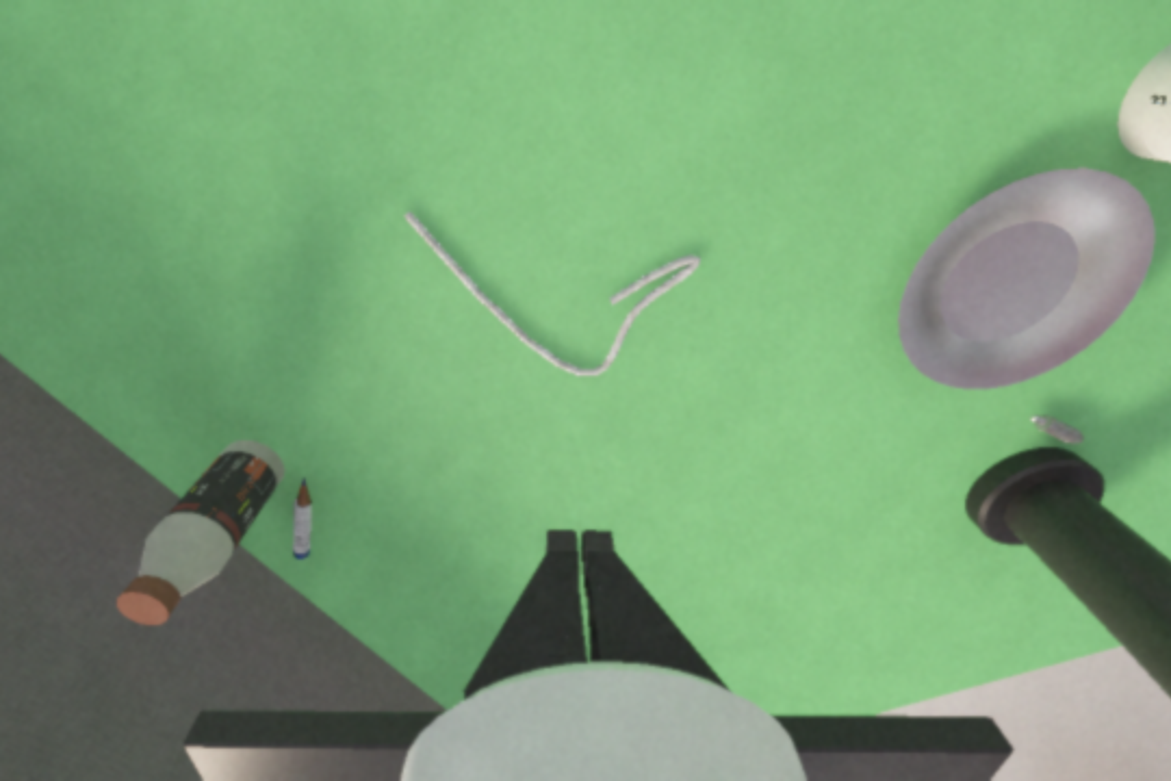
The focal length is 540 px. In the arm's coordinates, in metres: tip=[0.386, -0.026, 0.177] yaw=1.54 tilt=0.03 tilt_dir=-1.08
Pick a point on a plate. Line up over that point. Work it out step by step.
Plate: pixel (1026, 278)
Going straight down, the gripper lands at: (564, 250)
Error right in the image ~ 0.301 m
Error up in the image ~ -0.014 m
Image right, in the arm's axes = (cos(yaw), sin(yaw)) = (cos(1.54), sin(1.54)) = (0.031, 1.000)
Image up, in the arm's axes = (-sin(yaw), cos(yaw)) = (-1.000, 0.031)
Move = error right * image right + error up * image up = 0.301 * (0.031, 1.000) + (-0.014) * (-1.000, 0.031) = (0.023, 0.301) m
Target = tip + move = (0.386, -0.026) + (0.023, 0.301) = (0.409, 0.275) m
Distance to move = sqrt(0.023**2 + 0.301**2) = 0.302 m
Lined up already (within 0.02 m)? 0.302 >= 0.02, so no
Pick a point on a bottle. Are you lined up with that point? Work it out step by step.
Bottle: pixel (202, 530)
Going straight down, the gripper lands at: (564, 250)
Error right in the image ~ -0.238 m
Error up in the image ~ -0.164 m
Image right, in the arm's axes = (cos(yaw), sin(yaw)) = (cos(1.54), sin(1.54)) = (0.031, 1.000)
Image up, in the arm's axes = (-sin(yaw), cos(yaw)) = (-1.000, 0.031)
Move = error right * image right + error up * image up = -0.238 * (0.031, 1.000) + (-0.164) * (-1.000, 0.031) = (0.157, -0.243) m
Target = tip + move = (0.386, -0.026) + (0.157, -0.243) = (0.543, -0.269) m
Distance to move = sqrt(0.157**2 + (-0.243)**2) = 0.289 m
Lined up (within 0.02 m)? 0.289 >= 0.02, so no
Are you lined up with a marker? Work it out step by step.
Marker: pixel (302, 523)
Going straight down, the gripper lands at: (564, 250)
Error right in the image ~ -0.219 m
Error up in the image ~ -0.236 m
Image right, in the arm's axes = (cos(yaw), sin(yaw)) = (cos(1.54), sin(1.54)) = (0.031, 1.000)
Image up, in the arm's axes = (-sin(yaw), cos(yaw)) = (-1.000, 0.031)
Move = error right * image right + error up * image up = -0.219 * (0.031, 1.000) + (-0.236) * (-1.000, 0.031) = (0.229, -0.226) m
Target = tip + move = (0.386, -0.026) + (0.229, -0.226) = (0.615, -0.252) m
Distance to move = sqrt(0.229**2 + (-0.226)**2) = 0.322 m
Lined up (within 0.02 m)? 0.322 >= 0.02, so no
